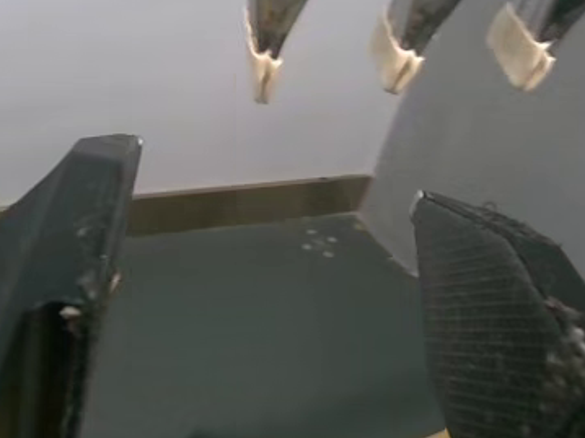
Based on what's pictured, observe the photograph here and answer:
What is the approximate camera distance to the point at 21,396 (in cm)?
6.3

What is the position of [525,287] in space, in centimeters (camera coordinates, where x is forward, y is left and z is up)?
(7.6, -2.6, -0.7)

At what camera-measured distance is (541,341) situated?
0.072 metres

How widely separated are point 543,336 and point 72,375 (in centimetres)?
4.9

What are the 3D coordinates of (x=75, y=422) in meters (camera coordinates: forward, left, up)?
(0.072, 0.024, -0.023)

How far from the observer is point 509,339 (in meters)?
0.077

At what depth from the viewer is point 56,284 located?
63 mm

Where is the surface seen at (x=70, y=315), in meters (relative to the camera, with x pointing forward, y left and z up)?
(0.062, 0.022, -0.009)

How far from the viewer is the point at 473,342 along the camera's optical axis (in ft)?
0.276

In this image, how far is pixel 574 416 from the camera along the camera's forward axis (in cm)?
6.8

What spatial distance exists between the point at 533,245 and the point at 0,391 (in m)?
0.063

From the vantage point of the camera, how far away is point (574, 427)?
0.225 ft

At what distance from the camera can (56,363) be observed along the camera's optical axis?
6.4 centimetres

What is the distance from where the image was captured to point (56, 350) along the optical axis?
64 mm
